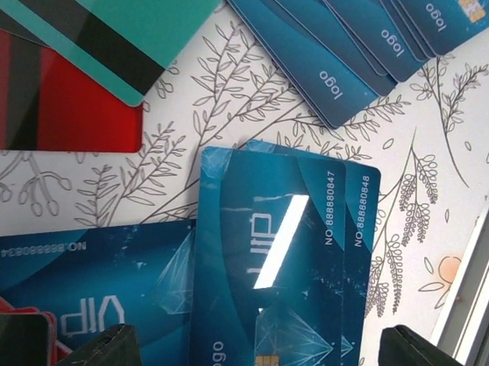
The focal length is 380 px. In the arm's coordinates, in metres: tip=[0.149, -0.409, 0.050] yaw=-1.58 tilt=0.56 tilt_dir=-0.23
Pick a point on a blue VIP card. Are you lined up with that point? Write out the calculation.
Blue VIP card: pixel (264, 350)
Going straight down, the gripper lands at: (248, 321)
Error right in the picture ≈ 0.005 m
Error up in the picture ≈ -0.010 m
Picture right, in the arm's axes = (cos(yaw), sin(yaw)) = (cos(-1.58), sin(-1.58)) = (-0.009, -1.000)
Picture up, in the arm's axes = (-sin(yaw), cos(yaw)) = (1.000, -0.009)
Move = error right * picture right + error up * picture up = 0.005 * (-0.009, -1.000) + (-0.010) * (1.000, -0.009) = (-0.010, -0.005) m
Target = tip + move = (0.149, -0.409) + (-0.010, -0.005) = (0.139, -0.414) m
Distance to move = sqrt((-0.010)^2 + (-0.005)^2) = 0.011 m
Lined up (within 0.02 m)? 0.011 < 0.02, so yes
